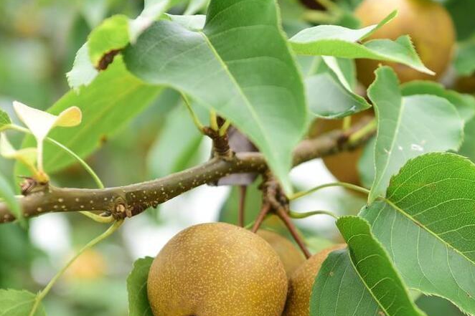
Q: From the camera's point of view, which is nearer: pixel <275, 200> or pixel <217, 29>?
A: Pixel <217, 29>
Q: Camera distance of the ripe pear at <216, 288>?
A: ~53.7 cm
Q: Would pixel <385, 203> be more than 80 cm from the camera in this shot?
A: No
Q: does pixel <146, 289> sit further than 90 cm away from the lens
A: No
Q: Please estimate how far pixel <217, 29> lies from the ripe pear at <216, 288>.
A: ~10.8 cm
